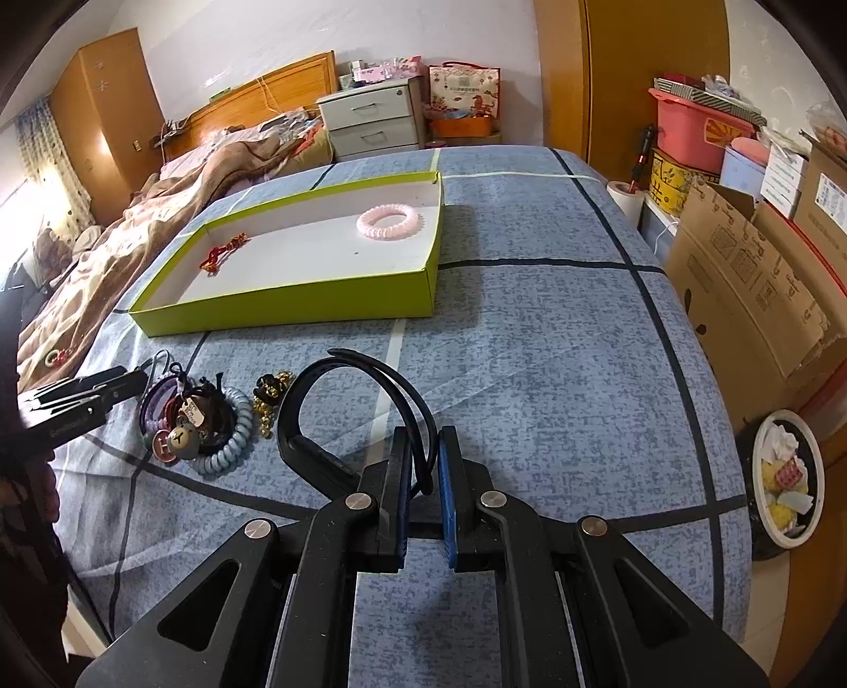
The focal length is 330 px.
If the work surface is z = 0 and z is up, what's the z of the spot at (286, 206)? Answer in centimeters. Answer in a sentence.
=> Its height is 2.2 centimetres.
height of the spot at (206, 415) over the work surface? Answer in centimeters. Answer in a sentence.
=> Its height is 1.6 centimetres.
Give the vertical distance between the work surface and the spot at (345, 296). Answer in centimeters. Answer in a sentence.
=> Its height is 2.1 centimetres.
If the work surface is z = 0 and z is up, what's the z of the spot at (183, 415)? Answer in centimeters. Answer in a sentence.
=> Its height is 1.9 centimetres.
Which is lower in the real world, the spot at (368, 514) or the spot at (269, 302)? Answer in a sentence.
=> The spot at (269, 302) is lower.
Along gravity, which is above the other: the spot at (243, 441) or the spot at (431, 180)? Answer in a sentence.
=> It's the spot at (431, 180).
